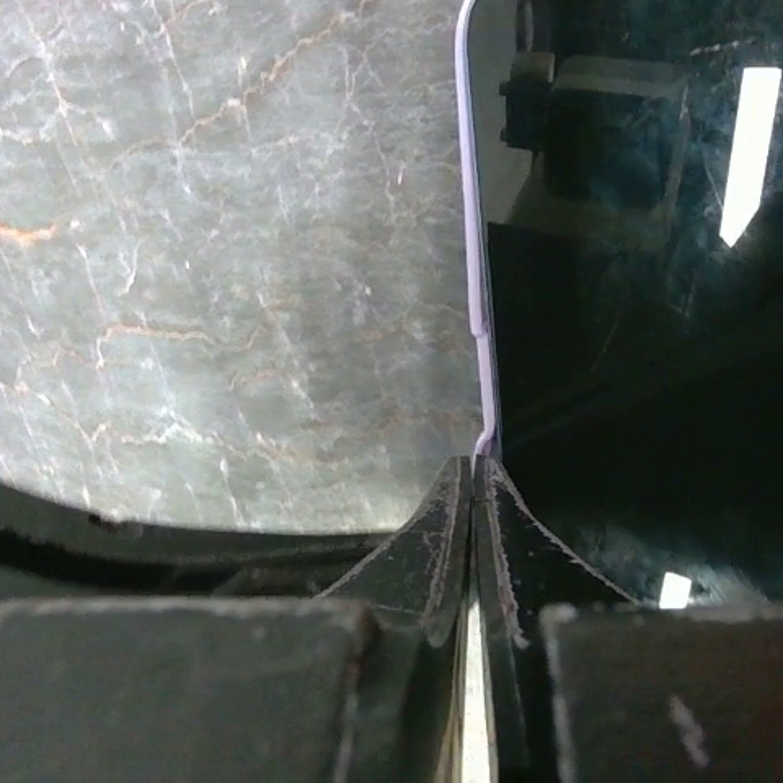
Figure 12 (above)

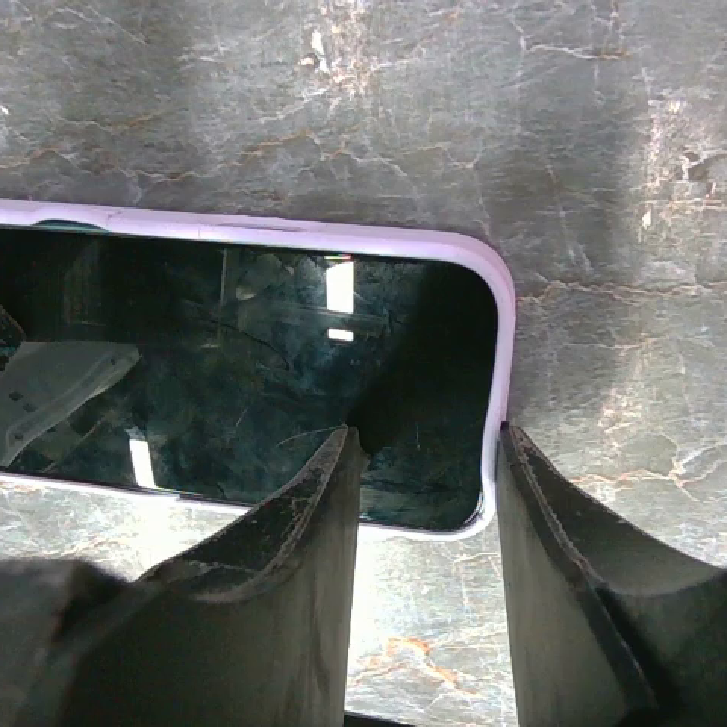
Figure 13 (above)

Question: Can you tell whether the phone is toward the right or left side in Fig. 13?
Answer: left

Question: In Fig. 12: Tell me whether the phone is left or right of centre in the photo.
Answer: right

